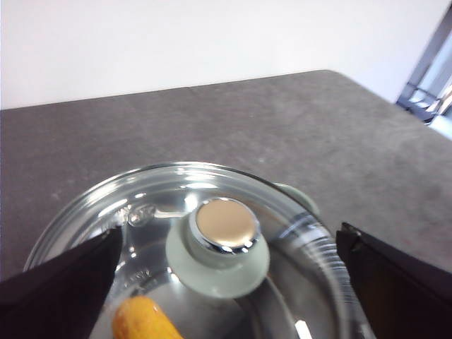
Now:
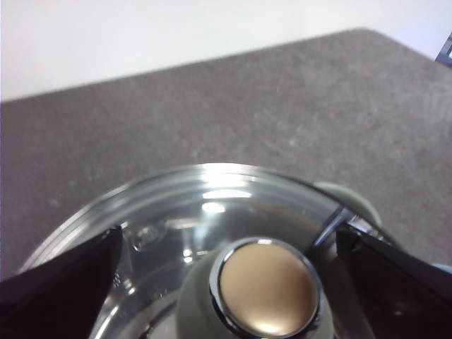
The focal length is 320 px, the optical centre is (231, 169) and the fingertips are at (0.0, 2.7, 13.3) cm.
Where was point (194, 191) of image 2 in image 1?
[179, 181]
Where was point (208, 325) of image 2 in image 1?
[191, 255]
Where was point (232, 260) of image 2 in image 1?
[204, 207]
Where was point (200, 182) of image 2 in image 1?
[184, 175]
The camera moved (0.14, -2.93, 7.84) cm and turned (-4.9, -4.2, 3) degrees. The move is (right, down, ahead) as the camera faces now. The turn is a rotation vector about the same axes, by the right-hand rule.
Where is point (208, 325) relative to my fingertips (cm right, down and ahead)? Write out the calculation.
Same point in image 1: (191, 255)
Lens distortion: small
Without the rotation = (191, 255) rotated by (4.9, 4.2, -3) degrees = (219, 227)
Shift in y = 227 - 325 = -98 px
Pixels from centre = 227 - 169 = 58 px
Depth = (focal length * move down - pixels from centre * move ahead) / shift = (320 * (-2.93) - 58 * 7.84) / (-98) = (-937.6 - 454.72) / (-98) = -1392.32 / (-98) = 14.2 cm
Right of the camera = (x - centre x) * depth / focal length = (208 - 231) * 14.2 / 320 = -1.0 cm
Down from the camera = (y - centre y) * depth / focal length = (325 - 169) * 14.2 / 320 = 6.9 cm
From the fingertips = (right, down, depth) - fingertips = (-1.0, 6.9, 14.2) - (0.0, 2.7, 13.3) = (-1.0, 4.2, 0.9) cm
Between the fingers? no
